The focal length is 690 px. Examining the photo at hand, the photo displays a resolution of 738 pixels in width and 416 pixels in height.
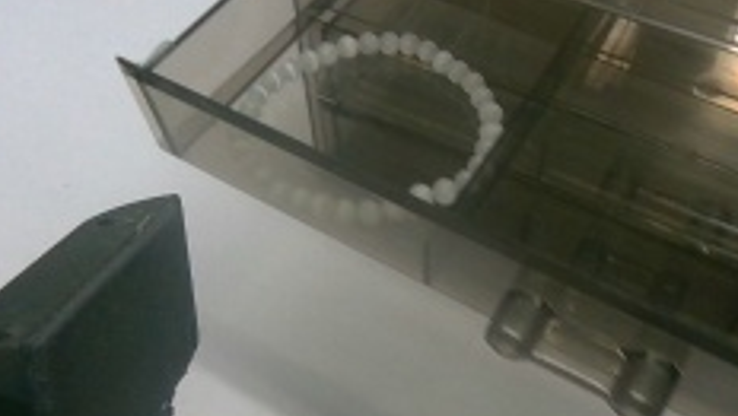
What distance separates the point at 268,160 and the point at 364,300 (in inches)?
3.58

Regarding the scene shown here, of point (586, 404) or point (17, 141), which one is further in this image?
point (17, 141)

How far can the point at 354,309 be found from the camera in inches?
8.96

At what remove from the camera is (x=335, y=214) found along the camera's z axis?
0.496ft

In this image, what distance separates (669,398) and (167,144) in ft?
0.417

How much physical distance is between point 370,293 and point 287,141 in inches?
3.90

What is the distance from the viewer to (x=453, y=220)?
0.424ft

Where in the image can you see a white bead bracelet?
[405, 119]

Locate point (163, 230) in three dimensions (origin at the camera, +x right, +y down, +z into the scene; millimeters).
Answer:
(-26, 3, 92)

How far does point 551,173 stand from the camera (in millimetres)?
229

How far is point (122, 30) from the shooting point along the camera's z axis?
12.44 inches

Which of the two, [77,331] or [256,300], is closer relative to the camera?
[77,331]

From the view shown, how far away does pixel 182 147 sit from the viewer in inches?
6.76

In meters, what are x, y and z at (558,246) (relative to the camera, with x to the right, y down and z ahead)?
(0.060, 0.012, 0.215)

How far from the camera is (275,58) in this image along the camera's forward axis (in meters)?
0.196

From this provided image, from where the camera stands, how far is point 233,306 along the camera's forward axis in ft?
0.757

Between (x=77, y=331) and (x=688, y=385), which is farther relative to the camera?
(x=688, y=385)

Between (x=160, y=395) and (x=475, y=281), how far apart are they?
6.8cm
